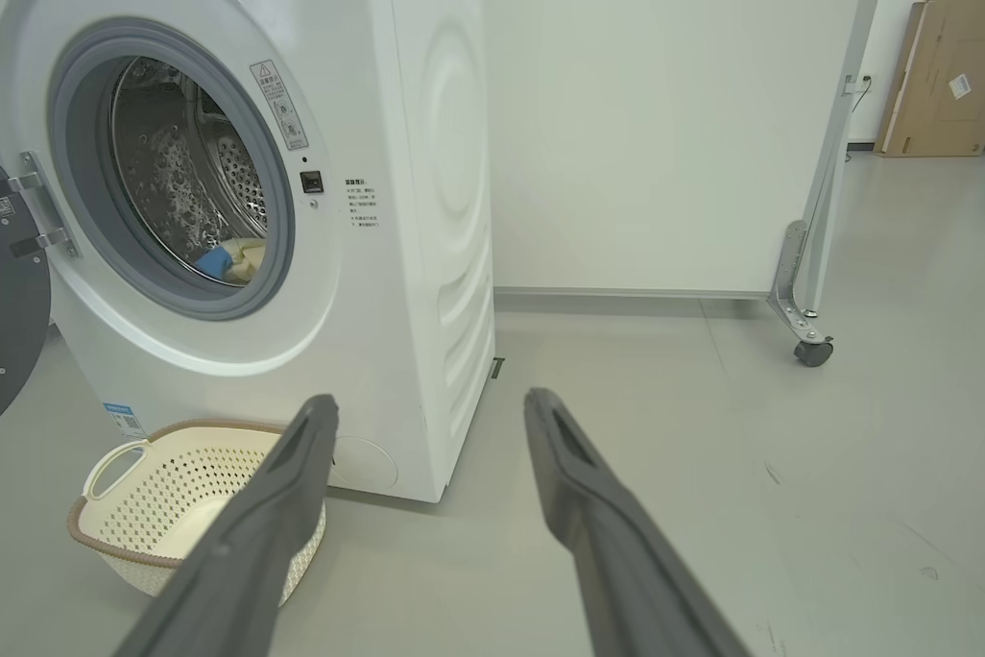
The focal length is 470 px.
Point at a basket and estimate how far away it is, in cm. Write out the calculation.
Pixel: (141, 522)
Edge pixels: (103, 558), (213, 420)
Span in the image = sqrt((213 - 103)^2 + (558 - 420)^2) = 176 px
Actual span: about 23.0 cm
Depth = focal length * actual span / span in the image = 470 * 23.0 / 176 = 61.4 cm
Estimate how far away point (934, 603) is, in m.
0.512
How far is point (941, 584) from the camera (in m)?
0.531
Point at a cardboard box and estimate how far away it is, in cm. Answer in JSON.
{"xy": [922, 133], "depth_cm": 215.9}
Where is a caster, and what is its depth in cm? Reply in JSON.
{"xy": [811, 353], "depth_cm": 89.3}
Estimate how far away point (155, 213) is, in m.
0.692
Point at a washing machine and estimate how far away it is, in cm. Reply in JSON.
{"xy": [192, 179], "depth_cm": 76.4}
